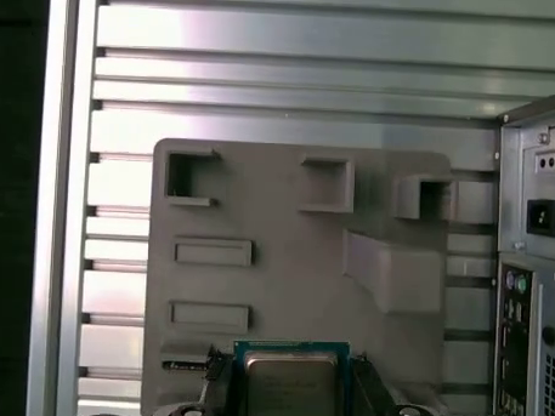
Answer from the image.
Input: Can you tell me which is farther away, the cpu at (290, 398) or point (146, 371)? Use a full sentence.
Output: Checking the cpu at (290, 398) against point (146, 371), the farther from the camera turns out to be point (146, 371).
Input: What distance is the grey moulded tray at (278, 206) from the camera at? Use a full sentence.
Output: The grey moulded tray at (278, 206) is at a depth of 13.8 in.
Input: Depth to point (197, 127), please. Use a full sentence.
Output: By my estimate, point (197, 127) is 14.0 in from the camera.
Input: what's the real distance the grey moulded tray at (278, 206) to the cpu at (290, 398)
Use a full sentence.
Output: The Euclidean distance from the grey moulded tray at (278, 206) to the cpu at (290, 398) measures 8.2 in.
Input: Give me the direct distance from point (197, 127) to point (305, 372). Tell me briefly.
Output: The distance separating point (197, 127) and point (305, 372) is roughly 9.6 in.
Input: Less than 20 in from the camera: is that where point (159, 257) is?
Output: Yes
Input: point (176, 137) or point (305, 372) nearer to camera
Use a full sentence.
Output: Checking point (176, 137) against point (305, 372), the one with less depth is point (305, 372).
